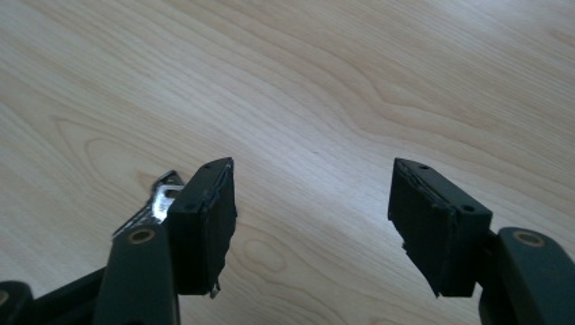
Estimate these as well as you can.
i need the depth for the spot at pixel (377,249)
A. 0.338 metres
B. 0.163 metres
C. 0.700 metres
B. 0.163 metres
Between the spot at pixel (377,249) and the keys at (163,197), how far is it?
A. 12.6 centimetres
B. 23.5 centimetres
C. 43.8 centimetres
A. 12.6 centimetres
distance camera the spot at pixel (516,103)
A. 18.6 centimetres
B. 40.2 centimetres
A. 18.6 centimetres
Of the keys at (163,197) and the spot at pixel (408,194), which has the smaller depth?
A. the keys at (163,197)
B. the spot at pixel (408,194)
B. the spot at pixel (408,194)
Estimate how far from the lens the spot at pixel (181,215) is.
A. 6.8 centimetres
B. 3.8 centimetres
A. 6.8 centimetres
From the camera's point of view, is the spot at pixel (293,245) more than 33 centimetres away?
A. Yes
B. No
B. No
